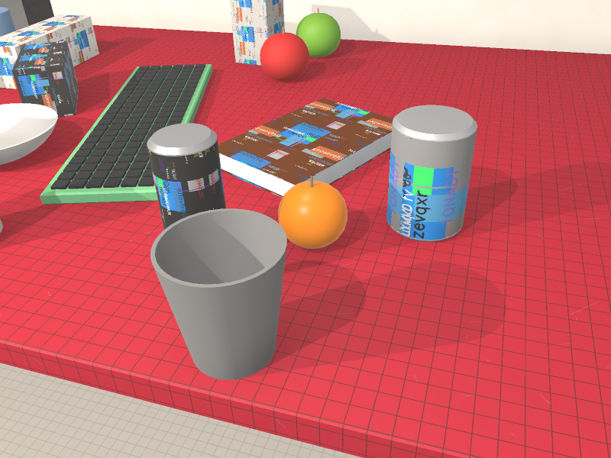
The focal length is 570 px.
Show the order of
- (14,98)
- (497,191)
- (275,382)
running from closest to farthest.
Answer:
(275,382) → (497,191) → (14,98)

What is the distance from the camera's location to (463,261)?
0.509 m

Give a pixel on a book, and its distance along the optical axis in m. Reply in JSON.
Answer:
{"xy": [307, 146], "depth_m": 0.662}

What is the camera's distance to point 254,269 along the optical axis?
42.5 cm

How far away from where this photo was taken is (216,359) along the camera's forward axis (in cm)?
38.7

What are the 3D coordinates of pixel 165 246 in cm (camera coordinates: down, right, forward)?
(1.2, -9.6, 38.9)

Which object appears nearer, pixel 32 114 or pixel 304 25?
pixel 32 114

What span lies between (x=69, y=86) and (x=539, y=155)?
645 millimetres

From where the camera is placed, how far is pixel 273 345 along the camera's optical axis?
0.411 metres

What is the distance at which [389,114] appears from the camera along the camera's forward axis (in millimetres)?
796

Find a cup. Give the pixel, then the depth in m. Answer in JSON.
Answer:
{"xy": [227, 311], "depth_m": 0.354}

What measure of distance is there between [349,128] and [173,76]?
357 millimetres

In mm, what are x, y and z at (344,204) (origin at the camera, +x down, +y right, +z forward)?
(-22, 36, 515)

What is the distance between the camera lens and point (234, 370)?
396 mm

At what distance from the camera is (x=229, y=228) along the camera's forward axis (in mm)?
416

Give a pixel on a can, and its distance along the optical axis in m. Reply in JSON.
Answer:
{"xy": [430, 171], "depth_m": 0.490}

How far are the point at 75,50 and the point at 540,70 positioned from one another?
80.6 centimetres

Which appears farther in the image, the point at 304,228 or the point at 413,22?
the point at 413,22

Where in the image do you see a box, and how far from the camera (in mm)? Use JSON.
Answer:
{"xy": [47, 77], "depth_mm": 791}

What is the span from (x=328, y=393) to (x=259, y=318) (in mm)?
73

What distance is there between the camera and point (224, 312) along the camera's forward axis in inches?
13.94
